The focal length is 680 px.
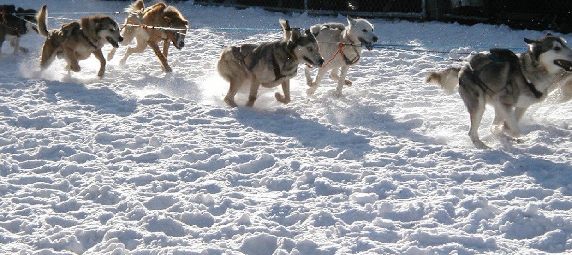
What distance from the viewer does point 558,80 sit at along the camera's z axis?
5.99m

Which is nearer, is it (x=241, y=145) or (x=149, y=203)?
(x=149, y=203)

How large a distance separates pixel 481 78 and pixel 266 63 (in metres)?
2.27

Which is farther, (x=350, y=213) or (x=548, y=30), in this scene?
(x=548, y=30)

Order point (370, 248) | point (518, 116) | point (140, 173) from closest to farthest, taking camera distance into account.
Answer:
1. point (370, 248)
2. point (140, 173)
3. point (518, 116)

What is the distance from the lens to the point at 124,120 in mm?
6539

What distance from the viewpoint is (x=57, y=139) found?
6.00 meters

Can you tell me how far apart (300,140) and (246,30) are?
5.76m

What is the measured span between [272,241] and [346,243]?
0.44 m

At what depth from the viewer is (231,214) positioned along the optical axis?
4469 millimetres

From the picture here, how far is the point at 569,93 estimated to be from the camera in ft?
20.4

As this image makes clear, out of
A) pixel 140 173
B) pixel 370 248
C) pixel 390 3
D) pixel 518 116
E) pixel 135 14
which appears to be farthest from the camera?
pixel 390 3

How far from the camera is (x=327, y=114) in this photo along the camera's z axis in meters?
6.95

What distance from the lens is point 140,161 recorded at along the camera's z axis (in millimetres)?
5492

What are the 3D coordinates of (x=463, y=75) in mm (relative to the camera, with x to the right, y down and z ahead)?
(1555, -453, 5918)

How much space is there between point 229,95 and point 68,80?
2.33m

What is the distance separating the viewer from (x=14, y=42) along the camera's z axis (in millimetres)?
9852

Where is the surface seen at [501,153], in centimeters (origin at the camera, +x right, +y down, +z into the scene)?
(174, 21, 547)

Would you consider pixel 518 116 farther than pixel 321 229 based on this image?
Yes

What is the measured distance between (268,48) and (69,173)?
268cm

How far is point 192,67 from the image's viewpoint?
357 inches

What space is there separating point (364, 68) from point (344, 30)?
40.3 inches

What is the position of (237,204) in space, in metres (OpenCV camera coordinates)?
(-0.33, 0.53, 4.62)
